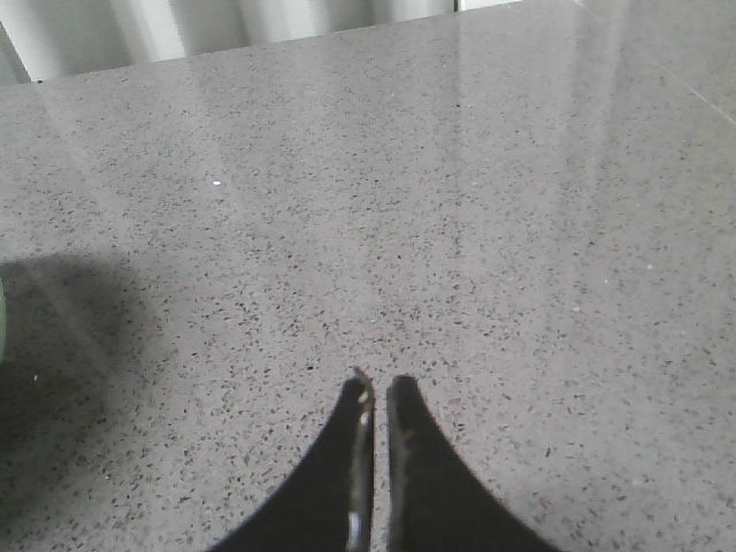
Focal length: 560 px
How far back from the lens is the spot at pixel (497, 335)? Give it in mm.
267mm
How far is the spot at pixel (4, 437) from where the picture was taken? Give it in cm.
25.5cm
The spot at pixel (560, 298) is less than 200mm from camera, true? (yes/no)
No
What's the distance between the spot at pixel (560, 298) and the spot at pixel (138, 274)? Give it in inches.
9.3in
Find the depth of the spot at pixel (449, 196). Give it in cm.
35.4cm
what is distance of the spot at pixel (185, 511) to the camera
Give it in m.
0.220m
